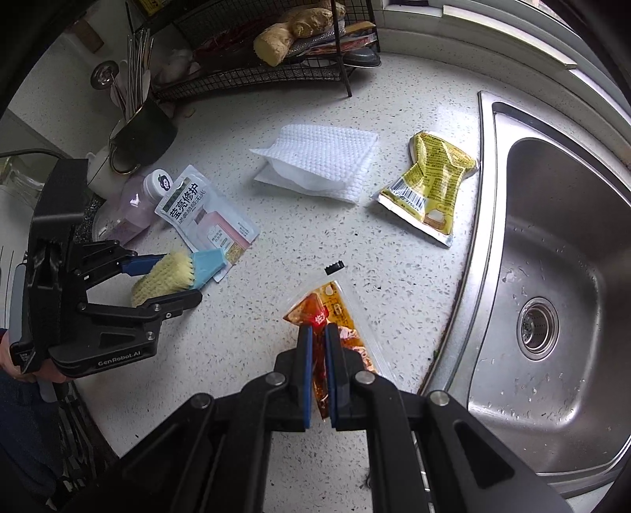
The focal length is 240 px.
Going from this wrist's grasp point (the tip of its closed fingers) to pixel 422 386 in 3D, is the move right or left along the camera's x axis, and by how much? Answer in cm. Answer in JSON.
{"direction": "right", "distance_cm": 6.8}

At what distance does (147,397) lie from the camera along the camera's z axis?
184 millimetres

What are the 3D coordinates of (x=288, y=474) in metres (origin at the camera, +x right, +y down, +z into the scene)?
(-0.022, 0.159, 0.136)

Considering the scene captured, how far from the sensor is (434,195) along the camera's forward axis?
0.530 ft

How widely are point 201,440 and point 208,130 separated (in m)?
0.350

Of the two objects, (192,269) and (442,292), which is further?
(192,269)

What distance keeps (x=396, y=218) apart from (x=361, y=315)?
0.076 metres

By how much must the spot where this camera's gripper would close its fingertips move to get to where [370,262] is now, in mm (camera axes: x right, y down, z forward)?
(36, -41, 39)

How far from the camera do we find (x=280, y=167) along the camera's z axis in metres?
0.184

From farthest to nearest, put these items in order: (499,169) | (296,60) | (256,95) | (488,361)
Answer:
(256,95) > (296,60) > (499,169) > (488,361)

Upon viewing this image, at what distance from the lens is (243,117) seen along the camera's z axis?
10.16 inches

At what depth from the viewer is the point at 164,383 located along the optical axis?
18.3 centimetres

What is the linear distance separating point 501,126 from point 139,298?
413 millimetres

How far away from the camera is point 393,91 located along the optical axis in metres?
0.213

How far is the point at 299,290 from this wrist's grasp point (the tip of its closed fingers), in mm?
52

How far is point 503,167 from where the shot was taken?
0.163m

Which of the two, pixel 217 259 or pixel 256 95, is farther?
pixel 256 95

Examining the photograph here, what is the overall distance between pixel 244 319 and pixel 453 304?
0.154 m

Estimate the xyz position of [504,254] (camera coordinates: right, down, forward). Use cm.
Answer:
(14.6, -1.1, 14.6)

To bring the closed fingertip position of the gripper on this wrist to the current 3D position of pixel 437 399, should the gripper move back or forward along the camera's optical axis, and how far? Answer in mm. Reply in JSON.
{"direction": "back", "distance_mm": 70}

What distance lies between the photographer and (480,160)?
0.166 meters

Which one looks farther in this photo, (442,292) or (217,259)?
(217,259)

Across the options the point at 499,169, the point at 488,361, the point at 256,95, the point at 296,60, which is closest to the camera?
the point at 488,361

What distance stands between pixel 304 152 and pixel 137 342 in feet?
0.615

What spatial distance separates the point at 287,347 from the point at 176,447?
123 millimetres

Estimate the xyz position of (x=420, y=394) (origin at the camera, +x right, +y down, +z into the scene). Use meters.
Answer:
(0.067, 0.082, 0.133)

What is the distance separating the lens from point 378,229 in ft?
0.568
